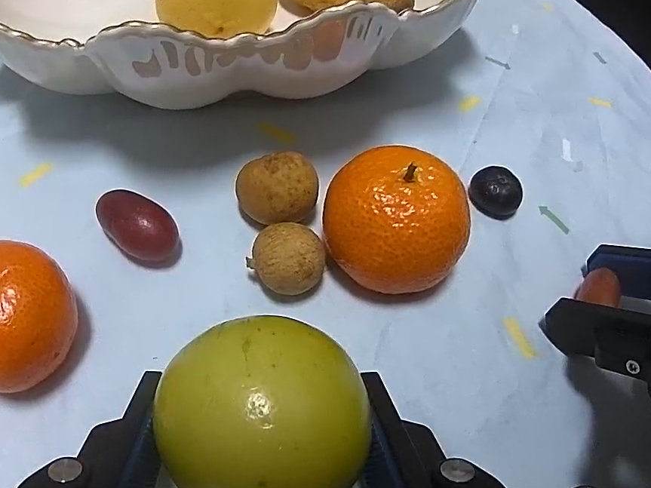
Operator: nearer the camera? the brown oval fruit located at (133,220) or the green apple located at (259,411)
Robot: The green apple
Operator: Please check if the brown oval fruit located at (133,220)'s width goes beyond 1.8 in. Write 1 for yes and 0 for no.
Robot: 0
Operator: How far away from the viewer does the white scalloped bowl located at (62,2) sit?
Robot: 0.224 m
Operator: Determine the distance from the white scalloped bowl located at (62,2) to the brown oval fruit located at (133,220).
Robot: 0.179 m
